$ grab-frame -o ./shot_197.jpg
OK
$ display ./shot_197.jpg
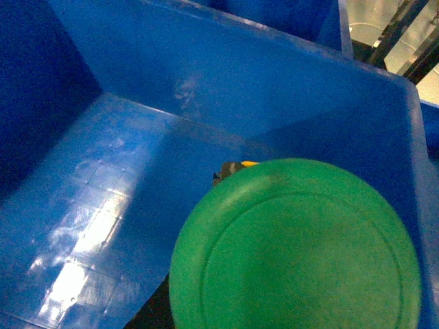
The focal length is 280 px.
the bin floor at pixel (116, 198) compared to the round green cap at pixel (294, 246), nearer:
the round green cap
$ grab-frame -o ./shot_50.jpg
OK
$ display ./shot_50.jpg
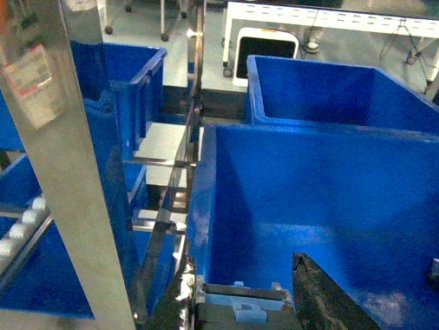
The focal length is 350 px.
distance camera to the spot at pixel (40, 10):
13.5 cm
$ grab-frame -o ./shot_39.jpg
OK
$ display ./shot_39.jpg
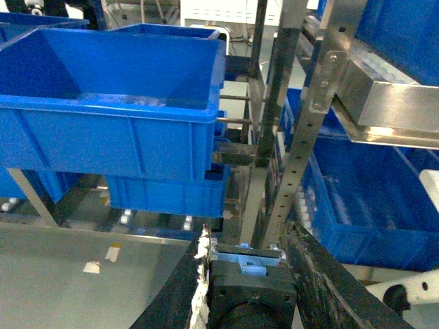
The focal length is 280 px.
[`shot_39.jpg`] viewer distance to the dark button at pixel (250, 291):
8.0 cm
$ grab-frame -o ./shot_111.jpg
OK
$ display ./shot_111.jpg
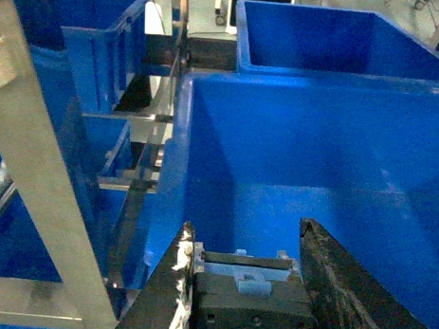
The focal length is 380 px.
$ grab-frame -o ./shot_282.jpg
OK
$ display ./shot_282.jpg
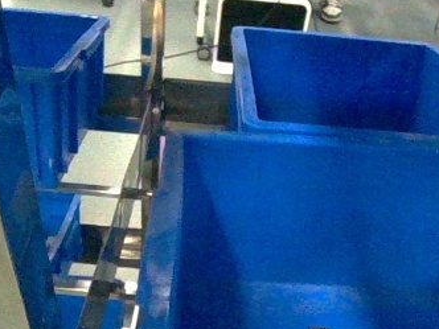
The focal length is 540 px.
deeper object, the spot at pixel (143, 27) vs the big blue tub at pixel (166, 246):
the spot at pixel (143, 27)
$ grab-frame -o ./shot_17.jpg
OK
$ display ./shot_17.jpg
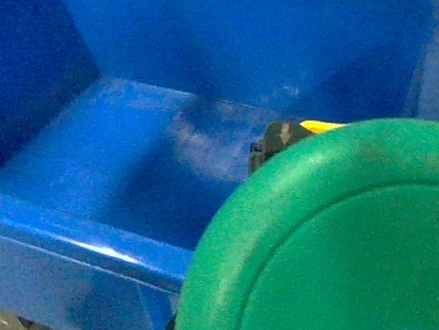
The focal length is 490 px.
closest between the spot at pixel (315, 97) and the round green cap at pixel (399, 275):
the round green cap at pixel (399, 275)
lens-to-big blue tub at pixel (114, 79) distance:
65.9 cm
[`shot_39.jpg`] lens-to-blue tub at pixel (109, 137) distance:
47.4 cm
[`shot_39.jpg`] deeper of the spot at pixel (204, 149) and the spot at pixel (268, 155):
the spot at pixel (268, 155)
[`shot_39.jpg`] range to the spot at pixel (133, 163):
51.4 cm
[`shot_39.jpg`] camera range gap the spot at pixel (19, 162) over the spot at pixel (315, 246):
45.5 cm
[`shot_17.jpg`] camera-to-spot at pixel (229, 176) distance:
51.9 cm
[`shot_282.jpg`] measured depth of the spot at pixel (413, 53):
98.3 cm
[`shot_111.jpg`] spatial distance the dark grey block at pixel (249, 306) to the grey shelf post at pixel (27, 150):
17.4 cm
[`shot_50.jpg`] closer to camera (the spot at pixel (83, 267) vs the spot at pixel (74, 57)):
the spot at pixel (74, 57)
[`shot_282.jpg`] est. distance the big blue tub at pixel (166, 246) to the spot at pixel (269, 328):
21.6 cm
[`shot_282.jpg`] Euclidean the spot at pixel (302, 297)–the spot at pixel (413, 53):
60.2 cm
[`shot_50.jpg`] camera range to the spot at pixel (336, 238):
54.7 cm
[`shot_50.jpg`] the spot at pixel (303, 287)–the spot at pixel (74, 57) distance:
12.6 cm
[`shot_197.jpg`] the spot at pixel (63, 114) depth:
41.5 cm
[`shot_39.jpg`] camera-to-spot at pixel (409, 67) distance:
53.5 cm
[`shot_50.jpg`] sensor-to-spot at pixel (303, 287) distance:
8.2 cm
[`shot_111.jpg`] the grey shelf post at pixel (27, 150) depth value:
20.8 cm
